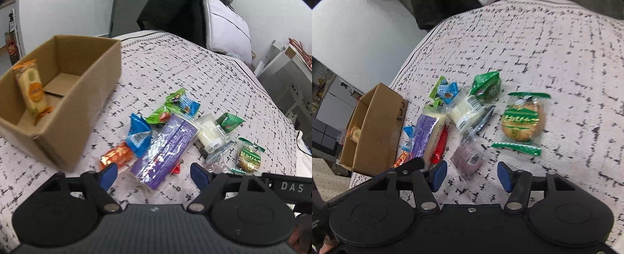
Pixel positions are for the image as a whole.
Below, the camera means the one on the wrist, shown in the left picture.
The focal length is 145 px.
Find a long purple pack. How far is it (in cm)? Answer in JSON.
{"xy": [166, 146], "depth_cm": 17.0}
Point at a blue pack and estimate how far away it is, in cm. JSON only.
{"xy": [139, 135], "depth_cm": 18.7}
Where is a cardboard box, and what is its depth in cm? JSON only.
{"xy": [64, 121], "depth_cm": 11.5}
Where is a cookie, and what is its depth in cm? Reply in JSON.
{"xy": [249, 156], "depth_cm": 20.2}
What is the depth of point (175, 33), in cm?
48.4
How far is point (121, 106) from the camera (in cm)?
23.8
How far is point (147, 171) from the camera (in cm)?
15.4
